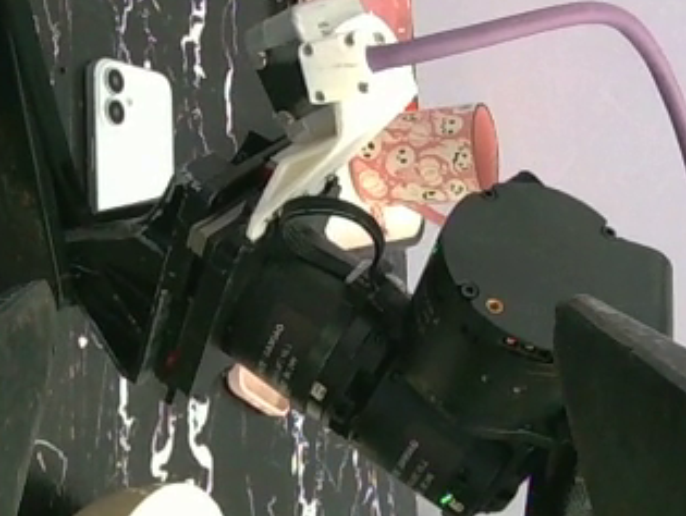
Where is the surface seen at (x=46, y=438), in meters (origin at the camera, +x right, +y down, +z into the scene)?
(-0.149, 0.091, 0.430)

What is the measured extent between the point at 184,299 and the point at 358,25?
0.114 metres

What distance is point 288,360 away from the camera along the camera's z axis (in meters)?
0.295

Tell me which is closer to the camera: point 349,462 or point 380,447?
point 380,447

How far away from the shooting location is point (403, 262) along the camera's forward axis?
912 millimetres

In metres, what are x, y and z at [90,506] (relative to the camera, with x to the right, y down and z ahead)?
(-0.125, 0.122, 0.423)

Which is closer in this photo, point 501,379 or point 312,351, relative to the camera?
point 501,379

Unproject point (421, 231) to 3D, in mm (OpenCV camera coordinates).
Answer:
(83, -29, 916)

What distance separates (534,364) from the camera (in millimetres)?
229

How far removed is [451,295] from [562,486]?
89 mm

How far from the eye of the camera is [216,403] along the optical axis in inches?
22.57

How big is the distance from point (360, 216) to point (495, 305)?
11.2 cm

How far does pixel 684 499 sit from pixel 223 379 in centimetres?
49.9

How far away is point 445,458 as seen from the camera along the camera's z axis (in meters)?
0.280

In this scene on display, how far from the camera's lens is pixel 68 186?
338 mm

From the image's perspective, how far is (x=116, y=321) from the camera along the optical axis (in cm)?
33.6

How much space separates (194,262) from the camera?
28.8 centimetres

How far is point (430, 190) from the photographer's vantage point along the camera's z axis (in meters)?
0.755

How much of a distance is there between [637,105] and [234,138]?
484 millimetres

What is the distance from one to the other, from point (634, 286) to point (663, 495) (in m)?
0.133

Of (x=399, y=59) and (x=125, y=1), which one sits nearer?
(x=399, y=59)

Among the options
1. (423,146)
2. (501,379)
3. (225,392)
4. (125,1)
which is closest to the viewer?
(501,379)

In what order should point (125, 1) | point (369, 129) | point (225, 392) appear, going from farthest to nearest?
point (225, 392)
point (125, 1)
point (369, 129)
